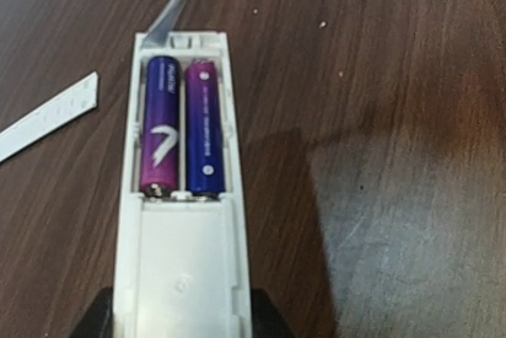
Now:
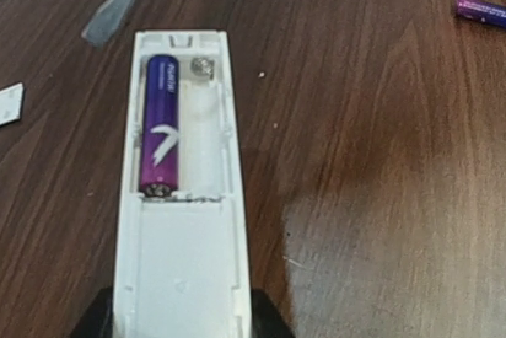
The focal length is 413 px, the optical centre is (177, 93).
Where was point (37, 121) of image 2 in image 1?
[112, 106]
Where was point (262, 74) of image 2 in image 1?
[323, 23]
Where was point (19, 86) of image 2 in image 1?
[93, 75]
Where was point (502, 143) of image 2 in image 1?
out of view
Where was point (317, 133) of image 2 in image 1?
[385, 76]
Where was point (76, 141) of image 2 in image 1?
hidden
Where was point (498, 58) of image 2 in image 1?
out of view
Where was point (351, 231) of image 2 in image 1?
[428, 178]
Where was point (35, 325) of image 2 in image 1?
hidden
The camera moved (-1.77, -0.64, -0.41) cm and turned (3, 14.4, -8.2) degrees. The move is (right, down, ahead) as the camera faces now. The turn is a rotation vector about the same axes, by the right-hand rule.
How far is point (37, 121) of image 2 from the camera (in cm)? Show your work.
In image 1: (112, 106)
Lens distortion: too large to triangulate
Estimated depth ≈ 22.8 cm
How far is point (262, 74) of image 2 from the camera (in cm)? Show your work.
In image 1: (323, 23)
Lens distortion: too large to triangulate
Estimated depth ≈ 19.7 cm
